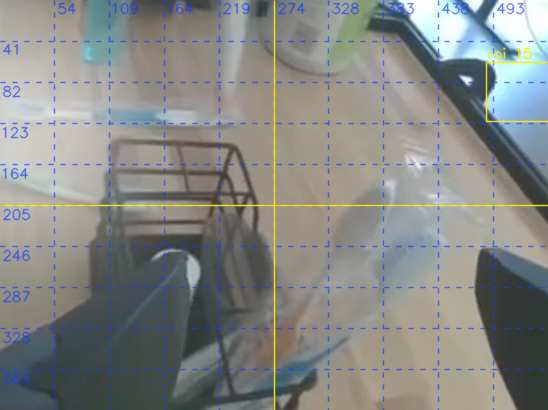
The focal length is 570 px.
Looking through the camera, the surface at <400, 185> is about 0.20 meters away.
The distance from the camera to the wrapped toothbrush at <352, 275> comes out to 0.21 meters.
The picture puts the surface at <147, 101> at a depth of 0.49 meters.
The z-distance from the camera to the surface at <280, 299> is 0.25 meters.
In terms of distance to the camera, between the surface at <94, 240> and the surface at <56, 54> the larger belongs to the surface at <56, 54>.
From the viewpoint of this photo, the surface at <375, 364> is 0.38 meters away.
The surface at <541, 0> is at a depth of 3.83 meters.
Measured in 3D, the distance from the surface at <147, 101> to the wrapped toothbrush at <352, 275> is 0.33 meters.
